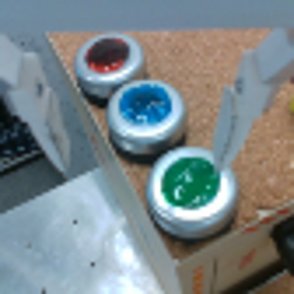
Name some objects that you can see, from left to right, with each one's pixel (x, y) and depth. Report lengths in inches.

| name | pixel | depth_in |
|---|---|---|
| black keyboard | [19, 145] | 67.9 |
| red push button | [110, 54] | 13.6 |
| blue push button | [145, 103] | 12.1 |
| green push button | [190, 183] | 10.4 |
| cork-topped box | [197, 64] | 15.1 |

